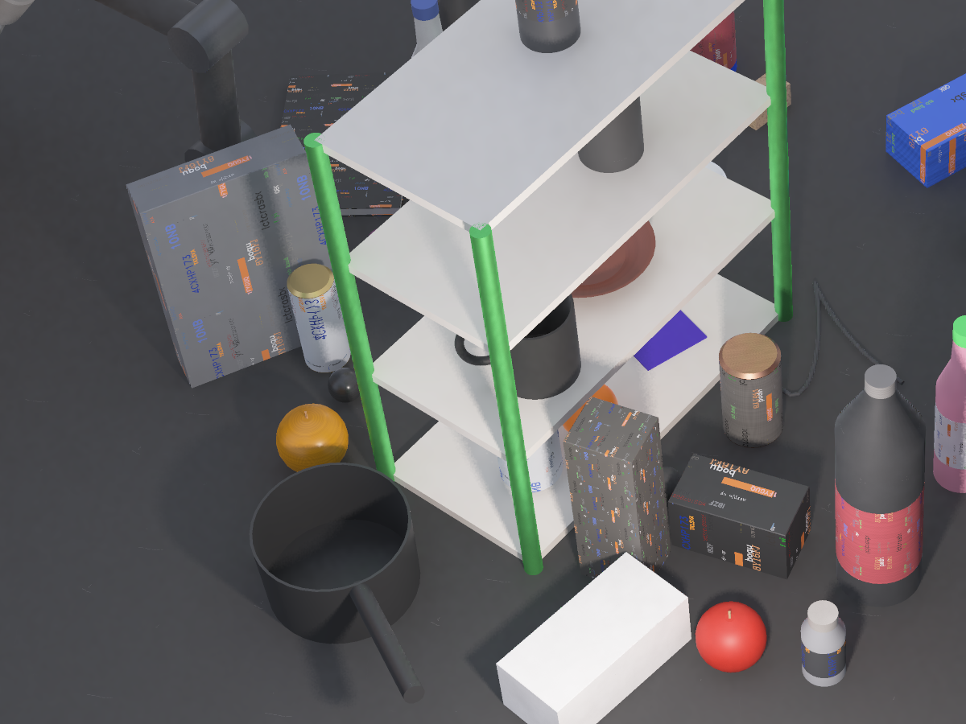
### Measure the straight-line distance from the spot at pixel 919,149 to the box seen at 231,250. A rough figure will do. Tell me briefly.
3 ft or so.

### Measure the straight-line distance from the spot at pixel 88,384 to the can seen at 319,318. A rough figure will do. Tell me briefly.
1 ft or so.

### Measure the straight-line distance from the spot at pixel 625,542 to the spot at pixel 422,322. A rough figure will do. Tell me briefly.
1 ft or so.

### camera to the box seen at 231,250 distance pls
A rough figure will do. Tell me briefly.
9 ft or so.

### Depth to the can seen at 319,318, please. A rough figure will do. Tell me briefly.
It's 9 ft away.

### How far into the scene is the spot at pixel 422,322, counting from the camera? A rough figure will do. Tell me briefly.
It's about 9 ft away.

